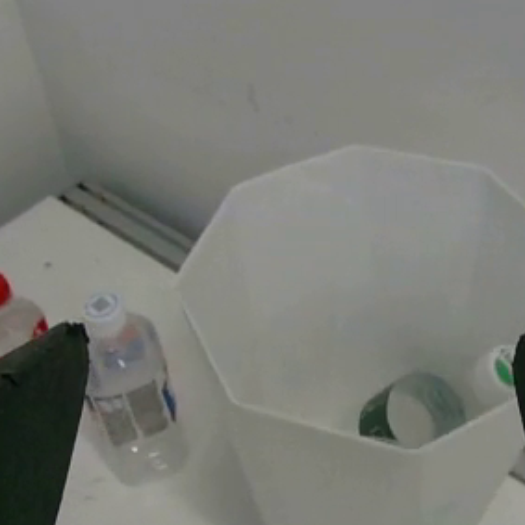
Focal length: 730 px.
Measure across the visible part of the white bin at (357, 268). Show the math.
Physical size ≈ 25.6 cm
Edge pixels: (258, 511), (471, 165)
Size in the image = sqrt((471 - 258)^2 + (511 - 165)^2) = 406 px
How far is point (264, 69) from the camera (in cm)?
65.2
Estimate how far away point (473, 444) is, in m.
0.345
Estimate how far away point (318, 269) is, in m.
0.513
